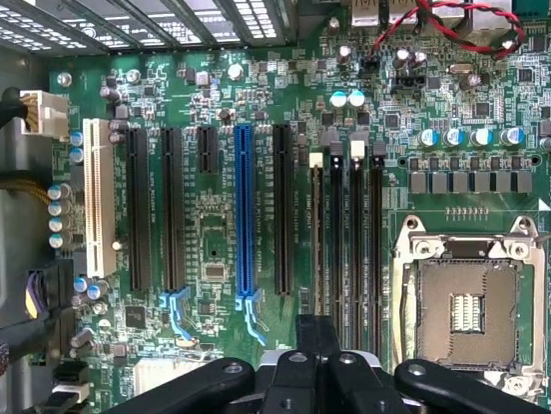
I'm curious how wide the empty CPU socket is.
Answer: 0.05 metres
